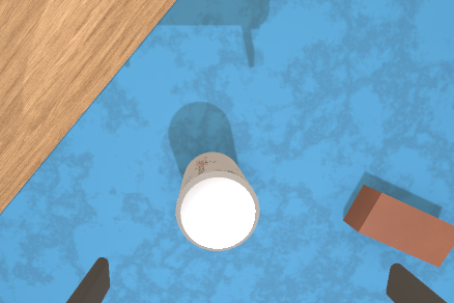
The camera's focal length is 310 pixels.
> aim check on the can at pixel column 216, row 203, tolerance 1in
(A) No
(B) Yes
(B) Yes
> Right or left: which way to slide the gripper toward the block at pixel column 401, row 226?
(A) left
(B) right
(B) right
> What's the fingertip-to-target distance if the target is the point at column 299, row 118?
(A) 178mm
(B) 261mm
(B) 261mm
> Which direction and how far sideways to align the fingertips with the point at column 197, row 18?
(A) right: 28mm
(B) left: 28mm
(B) left: 28mm
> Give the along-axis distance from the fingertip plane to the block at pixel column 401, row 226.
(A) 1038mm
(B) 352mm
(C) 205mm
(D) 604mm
(C) 205mm
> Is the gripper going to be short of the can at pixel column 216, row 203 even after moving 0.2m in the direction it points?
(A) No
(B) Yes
(A) No
